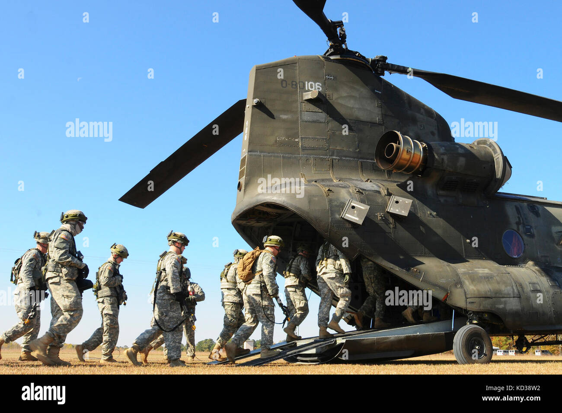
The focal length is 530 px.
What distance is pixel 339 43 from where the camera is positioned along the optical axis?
35.2ft

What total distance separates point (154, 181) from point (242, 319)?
343cm

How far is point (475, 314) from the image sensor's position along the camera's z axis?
929cm

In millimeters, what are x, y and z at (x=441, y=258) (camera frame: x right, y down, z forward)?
(3001, 968, 9922)

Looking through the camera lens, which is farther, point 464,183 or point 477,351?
point 464,183

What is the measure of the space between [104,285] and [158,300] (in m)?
2.64

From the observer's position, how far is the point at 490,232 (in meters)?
10.8

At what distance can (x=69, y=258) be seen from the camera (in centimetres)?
779

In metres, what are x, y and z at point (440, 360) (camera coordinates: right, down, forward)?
(3.46, 3.33, 11.47)

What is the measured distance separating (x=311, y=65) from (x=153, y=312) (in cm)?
567

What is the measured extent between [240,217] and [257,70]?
2.90 m

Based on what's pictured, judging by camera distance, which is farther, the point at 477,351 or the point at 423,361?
the point at 423,361

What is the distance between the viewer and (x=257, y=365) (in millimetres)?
8070

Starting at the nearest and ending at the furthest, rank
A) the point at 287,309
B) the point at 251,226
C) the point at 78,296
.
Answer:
1. the point at 78,296
2. the point at 287,309
3. the point at 251,226

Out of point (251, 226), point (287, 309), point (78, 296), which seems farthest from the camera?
point (251, 226)

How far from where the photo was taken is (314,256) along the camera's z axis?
37.2 feet

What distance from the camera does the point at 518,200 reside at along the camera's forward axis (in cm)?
1146

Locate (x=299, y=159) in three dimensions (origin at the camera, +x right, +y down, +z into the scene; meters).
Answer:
(0.36, -0.90, 10.15)

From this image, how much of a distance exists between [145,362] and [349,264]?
4119 millimetres

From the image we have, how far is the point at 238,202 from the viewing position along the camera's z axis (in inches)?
396

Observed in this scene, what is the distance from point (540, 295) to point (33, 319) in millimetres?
9328

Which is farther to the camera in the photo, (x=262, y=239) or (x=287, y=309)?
(x=262, y=239)

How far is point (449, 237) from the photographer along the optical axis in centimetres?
1020
